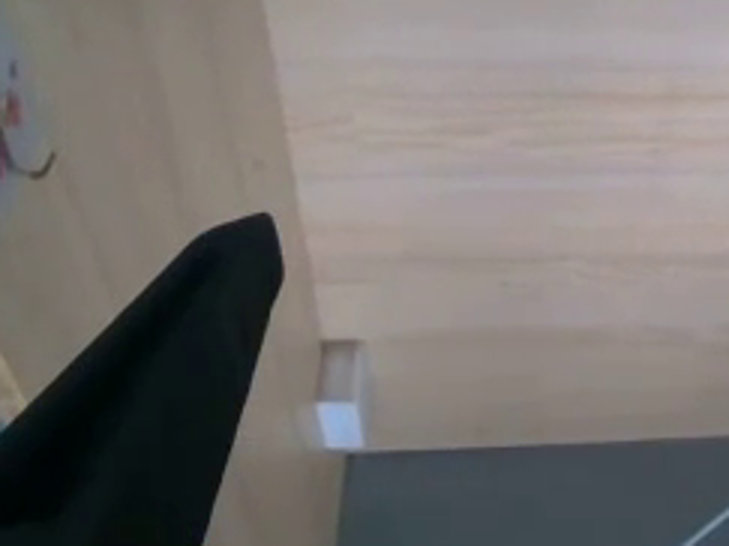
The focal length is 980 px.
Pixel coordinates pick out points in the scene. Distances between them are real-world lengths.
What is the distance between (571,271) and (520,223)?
0.084m

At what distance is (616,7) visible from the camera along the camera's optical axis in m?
0.779

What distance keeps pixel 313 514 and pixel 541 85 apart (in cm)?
45.9

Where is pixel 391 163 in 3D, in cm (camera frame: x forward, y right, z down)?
(90.2, 2.8, -9.4)

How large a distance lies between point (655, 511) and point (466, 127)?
0.529 metres

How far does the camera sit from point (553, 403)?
3.753 ft

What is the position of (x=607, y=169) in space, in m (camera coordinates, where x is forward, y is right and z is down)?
(0.897, 0.220, -0.093)

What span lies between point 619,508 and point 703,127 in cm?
48.4

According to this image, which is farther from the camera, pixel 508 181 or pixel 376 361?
pixel 376 361

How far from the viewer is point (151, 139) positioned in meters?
0.533

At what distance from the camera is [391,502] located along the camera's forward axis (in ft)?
3.842

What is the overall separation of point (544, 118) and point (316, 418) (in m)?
0.374

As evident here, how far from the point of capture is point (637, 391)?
112.7 cm

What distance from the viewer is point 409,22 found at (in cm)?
80.3

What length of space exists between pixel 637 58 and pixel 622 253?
8.86 inches

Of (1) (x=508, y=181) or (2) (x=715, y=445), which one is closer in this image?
(1) (x=508, y=181)

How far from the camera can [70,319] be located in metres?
0.430

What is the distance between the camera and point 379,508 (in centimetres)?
116.6

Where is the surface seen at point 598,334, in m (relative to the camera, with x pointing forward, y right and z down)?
(1.058, 0.251, 0.067)

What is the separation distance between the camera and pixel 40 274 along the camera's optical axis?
1.327ft
